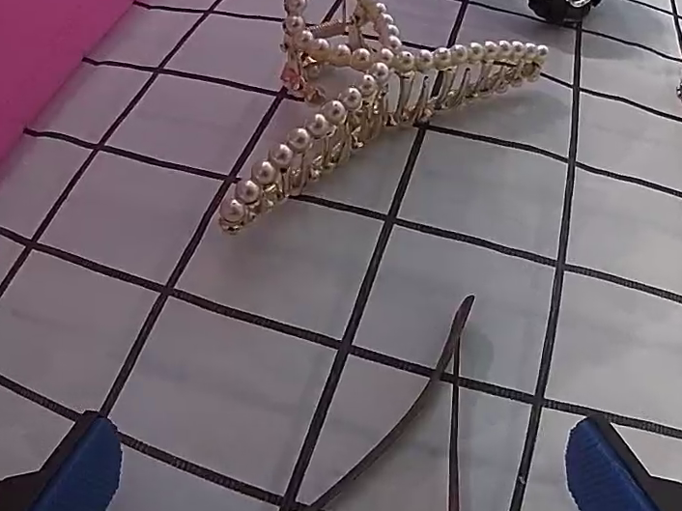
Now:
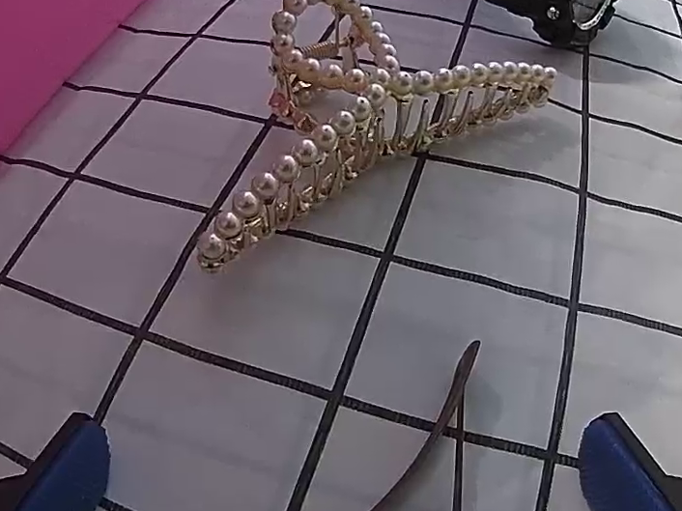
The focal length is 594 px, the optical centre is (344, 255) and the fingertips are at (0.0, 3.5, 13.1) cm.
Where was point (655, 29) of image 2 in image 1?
[646, 5]
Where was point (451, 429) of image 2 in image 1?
[448, 375]
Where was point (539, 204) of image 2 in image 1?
[530, 172]
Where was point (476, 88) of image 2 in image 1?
[473, 65]
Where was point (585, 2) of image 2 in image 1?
out of view
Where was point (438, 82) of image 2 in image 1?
[437, 60]
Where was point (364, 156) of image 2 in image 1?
[369, 128]
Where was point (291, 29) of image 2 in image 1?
[301, 10]
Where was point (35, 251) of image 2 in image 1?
[63, 218]
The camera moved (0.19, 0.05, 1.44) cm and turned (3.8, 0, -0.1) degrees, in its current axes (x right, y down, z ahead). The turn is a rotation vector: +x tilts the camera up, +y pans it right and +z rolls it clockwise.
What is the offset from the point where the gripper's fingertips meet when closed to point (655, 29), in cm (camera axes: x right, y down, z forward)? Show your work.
Same point in image 1: (646, 5)
Lens distortion: too large to triangulate
Estimated depth ≈ 22.0 cm
Right of the camera ≈ 13.6 cm
Down from the camera ≈ -9.9 cm
From the fingertips = (right, down, depth) − fingertips = (13.6, -9.9, 22.0) − (0.0, 3.5, 13.1) = (13.6, -13.4, 8.9) cm
Between the fingers? no
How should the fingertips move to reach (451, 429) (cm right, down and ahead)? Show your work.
Same point in image 1: (448, 375)
Lens distortion: too large to triangulate
Estimated depth ≈ 11.8 cm
Right of the camera ≈ 2.2 cm
Down from the camera ≈ 3.6 cm
From the fingertips = (right, down, depth) − fingertips = (2.2, 3.6, 11.8) − (0.0, 3.5, 13.1) = (2.2, 0.1, -1.3) cm
Between the fingers? maybe
